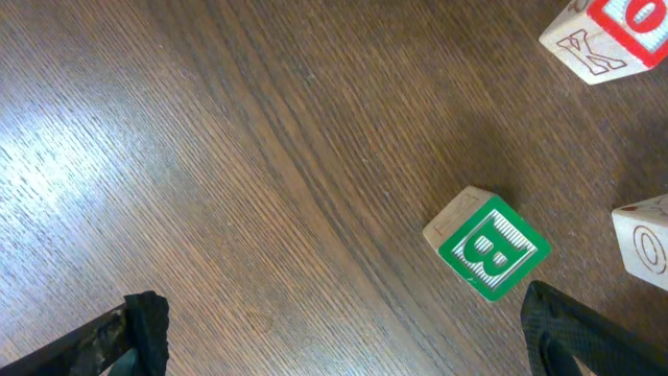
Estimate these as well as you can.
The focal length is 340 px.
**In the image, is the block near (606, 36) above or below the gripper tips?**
above

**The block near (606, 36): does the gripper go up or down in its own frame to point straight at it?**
up

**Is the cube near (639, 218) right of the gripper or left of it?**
right

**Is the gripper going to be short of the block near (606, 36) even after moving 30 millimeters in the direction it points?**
yes

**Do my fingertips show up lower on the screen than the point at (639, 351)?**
no

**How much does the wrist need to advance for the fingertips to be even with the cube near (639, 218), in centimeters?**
4.6 centimeters

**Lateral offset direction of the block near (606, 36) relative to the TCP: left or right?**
right

